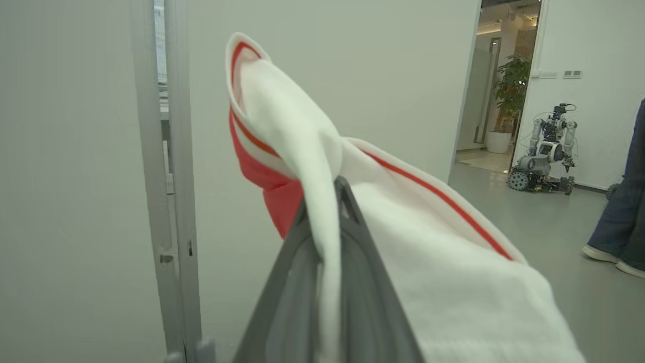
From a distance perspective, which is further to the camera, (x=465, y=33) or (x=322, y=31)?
(x=465, y=33)

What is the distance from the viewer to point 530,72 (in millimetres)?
3056

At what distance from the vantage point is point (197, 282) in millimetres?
585

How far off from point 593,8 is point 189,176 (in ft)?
13.362

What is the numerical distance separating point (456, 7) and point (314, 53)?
2.009 feet

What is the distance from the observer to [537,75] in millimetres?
3006

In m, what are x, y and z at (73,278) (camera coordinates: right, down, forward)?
(-0.434, 0.171, 0.442)

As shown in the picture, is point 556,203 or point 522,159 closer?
point 556,203

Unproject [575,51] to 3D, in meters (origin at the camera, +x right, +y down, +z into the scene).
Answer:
(2.717, -1.390, 2.724)

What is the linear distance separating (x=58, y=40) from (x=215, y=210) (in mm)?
379

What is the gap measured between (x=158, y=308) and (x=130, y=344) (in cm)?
8.9

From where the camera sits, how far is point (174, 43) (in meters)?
0.440

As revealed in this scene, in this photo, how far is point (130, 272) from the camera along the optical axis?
0.496 meters

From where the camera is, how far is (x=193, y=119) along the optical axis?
494 mm

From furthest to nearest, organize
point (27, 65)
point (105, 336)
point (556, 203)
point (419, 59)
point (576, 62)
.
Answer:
1. point (576, 62)
2. point (556, 203)
3. point (419, 59)
4. point (105, 336)
5. point (27, 65)

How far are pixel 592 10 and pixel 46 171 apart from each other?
426.2 cm

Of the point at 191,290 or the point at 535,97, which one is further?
the point at 535,97

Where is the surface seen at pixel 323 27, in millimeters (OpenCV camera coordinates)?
(2, -360, 601)

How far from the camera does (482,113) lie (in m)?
4.044

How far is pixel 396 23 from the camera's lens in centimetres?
73.1

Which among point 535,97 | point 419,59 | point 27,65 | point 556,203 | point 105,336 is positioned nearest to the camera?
point 27,65

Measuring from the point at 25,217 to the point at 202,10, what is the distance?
44.7 cm

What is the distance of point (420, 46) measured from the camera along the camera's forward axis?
32.02 inches
